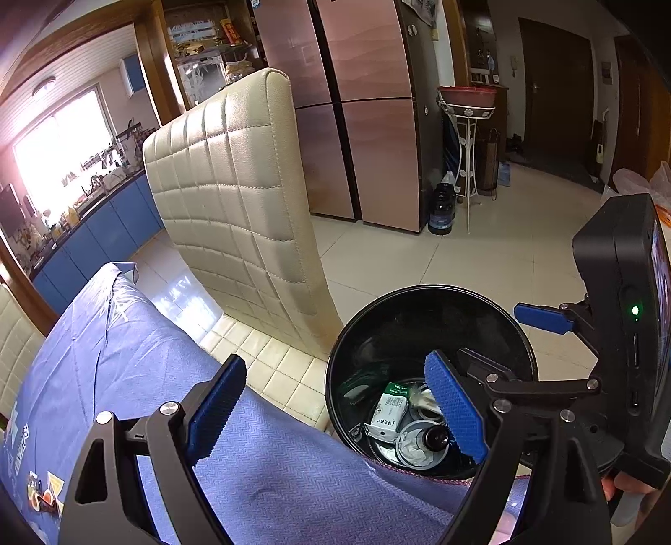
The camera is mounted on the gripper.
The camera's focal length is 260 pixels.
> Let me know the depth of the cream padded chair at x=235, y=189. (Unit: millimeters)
Maybe 272 millimeters.
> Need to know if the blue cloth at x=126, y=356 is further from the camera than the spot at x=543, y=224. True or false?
False
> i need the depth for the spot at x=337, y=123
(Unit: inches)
Roughly 46.0 inches from the viewpoint.
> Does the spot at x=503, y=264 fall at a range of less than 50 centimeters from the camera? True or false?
False
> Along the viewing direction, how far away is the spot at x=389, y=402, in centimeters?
37.9 centimeters from the camera.
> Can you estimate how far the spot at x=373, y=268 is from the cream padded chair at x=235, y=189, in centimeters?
108.2 centimeters or so.
